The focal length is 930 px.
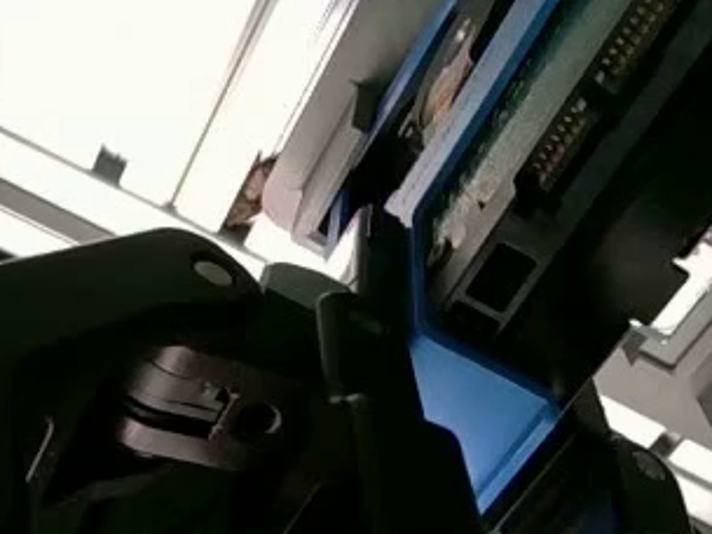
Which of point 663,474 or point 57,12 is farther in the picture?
point 57,12

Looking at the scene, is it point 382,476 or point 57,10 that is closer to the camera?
point 382,476

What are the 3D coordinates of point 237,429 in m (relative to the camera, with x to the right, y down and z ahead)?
(-0.014, 0.019, 0.108)

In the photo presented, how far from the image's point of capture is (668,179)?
0.11m

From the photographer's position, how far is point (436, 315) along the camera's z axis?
126 millimetres

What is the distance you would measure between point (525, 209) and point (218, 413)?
47 millimetres

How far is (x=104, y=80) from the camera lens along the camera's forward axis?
265 millimetres

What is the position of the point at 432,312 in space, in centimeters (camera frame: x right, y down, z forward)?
(1.0, 0.6, 12.7)

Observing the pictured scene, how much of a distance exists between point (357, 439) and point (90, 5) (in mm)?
201

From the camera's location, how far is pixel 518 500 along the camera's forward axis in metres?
0.13

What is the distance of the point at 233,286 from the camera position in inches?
4.47

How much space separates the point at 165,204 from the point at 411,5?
0.09m

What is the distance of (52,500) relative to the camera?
9.6cm

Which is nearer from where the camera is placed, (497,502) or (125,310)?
(125,310)

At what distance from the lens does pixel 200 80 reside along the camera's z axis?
0.866ft

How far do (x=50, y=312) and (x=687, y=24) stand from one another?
77 millimetres

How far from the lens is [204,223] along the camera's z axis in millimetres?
281

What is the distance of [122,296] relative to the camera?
10.0 centimetres

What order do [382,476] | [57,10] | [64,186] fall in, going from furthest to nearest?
[64,186] > [57,10] > [382,476]

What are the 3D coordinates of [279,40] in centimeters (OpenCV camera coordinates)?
(-2.0, -6.0, 25.9)

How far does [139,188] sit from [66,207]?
2.3cm

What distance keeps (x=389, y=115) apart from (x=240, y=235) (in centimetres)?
7.8

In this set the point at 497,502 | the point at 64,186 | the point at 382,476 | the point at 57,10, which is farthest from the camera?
the point at 64,186
